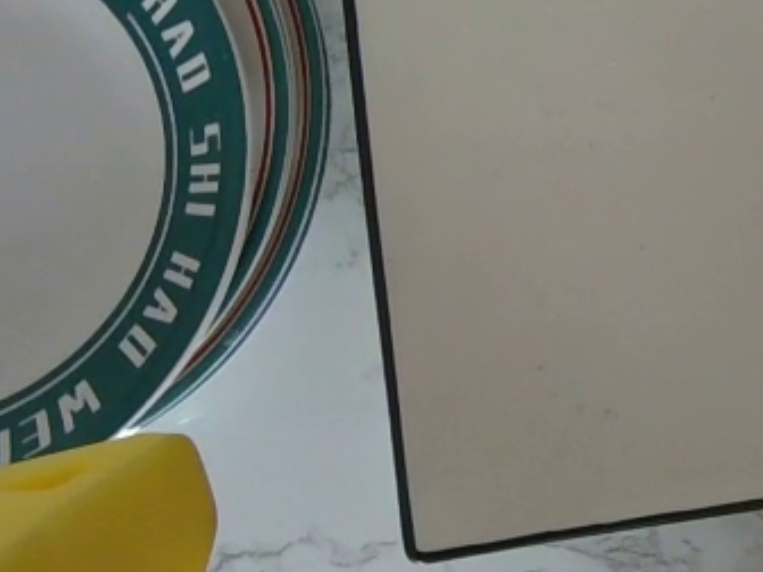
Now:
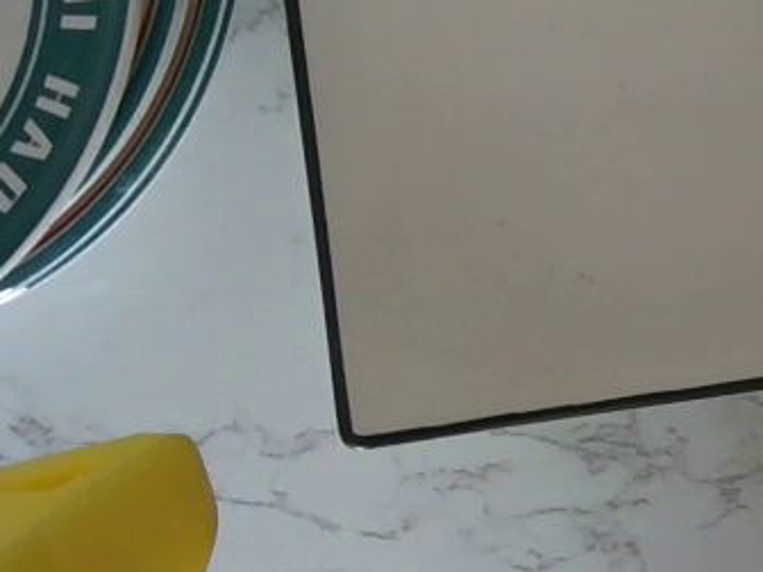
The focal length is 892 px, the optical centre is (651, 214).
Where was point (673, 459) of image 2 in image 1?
[688, 567]
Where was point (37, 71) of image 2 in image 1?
[165, 249]
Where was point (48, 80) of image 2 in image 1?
[174, 256]
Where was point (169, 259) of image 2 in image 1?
[257, 394]
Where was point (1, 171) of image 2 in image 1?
[134, 331]
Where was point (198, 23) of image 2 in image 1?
[293, 205]
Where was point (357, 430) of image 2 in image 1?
[419, 546]
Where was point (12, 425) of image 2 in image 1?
hidden
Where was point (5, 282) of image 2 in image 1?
[137, 424]
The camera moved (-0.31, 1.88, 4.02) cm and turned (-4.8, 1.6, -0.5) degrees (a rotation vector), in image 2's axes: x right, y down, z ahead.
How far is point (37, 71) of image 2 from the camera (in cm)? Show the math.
In image 1: (165, 249)
Lens distortion: too large to triangulate
Depth by eye ~ 18.7 cm
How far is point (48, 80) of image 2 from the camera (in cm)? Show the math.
In image 1: (174, 256)
Lens distortion: too large to triangulate
Depth by eye ~ 18.6 cm
